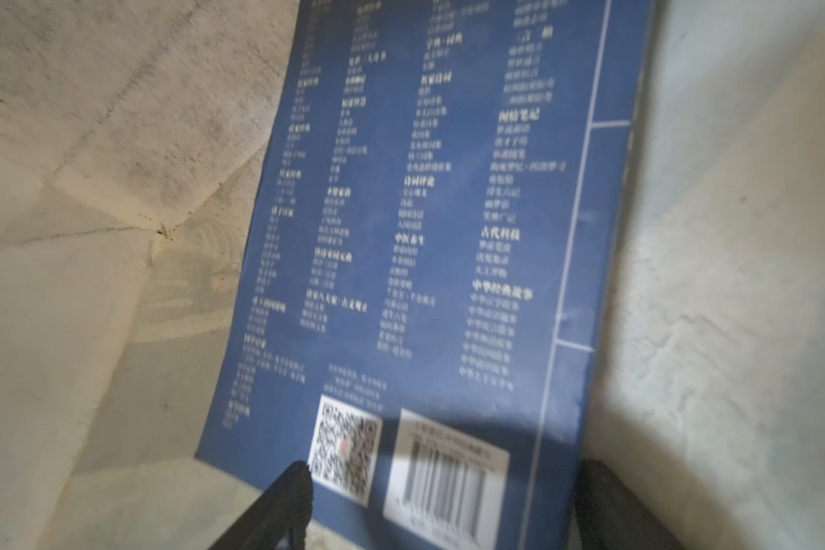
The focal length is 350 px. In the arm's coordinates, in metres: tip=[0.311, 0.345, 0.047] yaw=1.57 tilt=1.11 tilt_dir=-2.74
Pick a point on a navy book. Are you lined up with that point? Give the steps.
Navy book: pixel (418, 187)
Where the gripper would land if lowered straight down: (456, 469)
Gap right in the image: about 0.003 m
Gap up in the image: about 0.076 m
Image right, in the arm's axes = (cos(yaw), sin(yaw)) = (cos(1.57), sin(1.57)) = (0.001, 1.000)
Image up, in the arm's axes = (-sin(yaw), cos(yaw)) = (-1.000, 0.001)
Move = gap right * image right + gap up * image up = 0.003 * (0.001, 1.000) + 0.076 * (-1.000, 0.001) = (-0.076, 0.003) m
Goal = tip + move = (0.311, 0.345) + (-0.076, 0.003) = (0.235, 0.348) m
Length of the move = sqrt((-0.076)^2 + 0.003^2) = 0.076 m
Lined up (within 0.02 m)? 0.076 >= 0.02, so no
